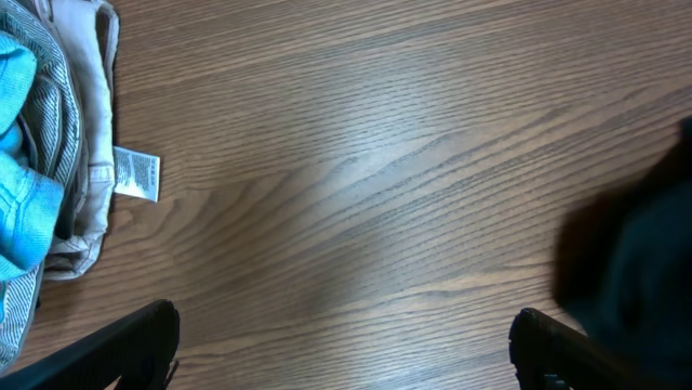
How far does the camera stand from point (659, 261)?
0.30 m

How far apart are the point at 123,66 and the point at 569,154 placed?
14.74 inches

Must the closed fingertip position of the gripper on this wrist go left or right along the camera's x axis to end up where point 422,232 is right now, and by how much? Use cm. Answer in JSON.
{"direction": "right", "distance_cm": 6.4}

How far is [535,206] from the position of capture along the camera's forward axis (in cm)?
30.0

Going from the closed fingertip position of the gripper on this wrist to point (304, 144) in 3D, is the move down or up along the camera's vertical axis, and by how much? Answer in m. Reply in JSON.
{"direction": "up", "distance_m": 0.075}

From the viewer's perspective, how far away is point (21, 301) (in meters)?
0.22

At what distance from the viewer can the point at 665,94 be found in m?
0.30

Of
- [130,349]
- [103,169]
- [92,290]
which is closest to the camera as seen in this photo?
[130,349]

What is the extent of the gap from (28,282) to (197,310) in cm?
11.1

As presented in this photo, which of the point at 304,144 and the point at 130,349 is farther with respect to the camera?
the point at 304,144

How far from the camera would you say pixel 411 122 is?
0.953 ft

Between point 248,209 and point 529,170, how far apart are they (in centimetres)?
23.8

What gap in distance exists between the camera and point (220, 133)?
0.926 ft

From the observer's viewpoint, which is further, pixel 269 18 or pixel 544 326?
pixel 269 18

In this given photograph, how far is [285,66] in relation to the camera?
0.28 m

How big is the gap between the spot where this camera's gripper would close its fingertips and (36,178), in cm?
20.2

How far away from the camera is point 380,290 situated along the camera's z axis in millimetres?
296

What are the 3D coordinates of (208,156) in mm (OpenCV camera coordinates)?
(-112, -31, 283)

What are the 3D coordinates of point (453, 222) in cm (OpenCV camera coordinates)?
(9.0, 2.3, 29.7)

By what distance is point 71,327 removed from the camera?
11.13 inches

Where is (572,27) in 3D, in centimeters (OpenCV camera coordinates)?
(19.1, -14.2, 29.4)

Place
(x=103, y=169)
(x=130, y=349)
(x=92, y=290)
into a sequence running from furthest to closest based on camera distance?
(x=92, y=290), (x=103, y=169), (x=130, y=349)

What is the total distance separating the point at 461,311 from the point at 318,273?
127 mm

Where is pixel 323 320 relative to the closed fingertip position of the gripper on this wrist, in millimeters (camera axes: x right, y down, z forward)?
(-19, 70, 199)

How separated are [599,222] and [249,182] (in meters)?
0.30

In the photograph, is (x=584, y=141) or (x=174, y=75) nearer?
(x=174, y=75)

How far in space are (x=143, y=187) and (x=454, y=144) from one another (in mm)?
254
